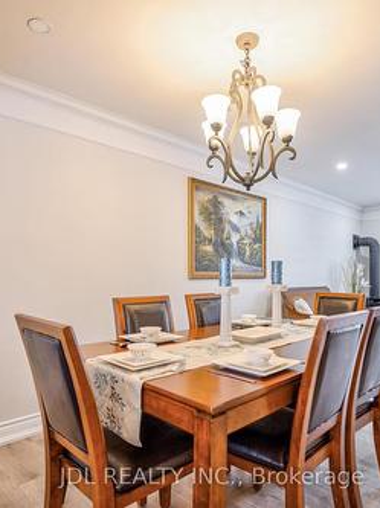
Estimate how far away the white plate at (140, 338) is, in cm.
204.1
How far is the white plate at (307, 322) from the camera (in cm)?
262.7
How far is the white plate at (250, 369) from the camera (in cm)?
147.5
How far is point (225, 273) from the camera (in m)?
1.87
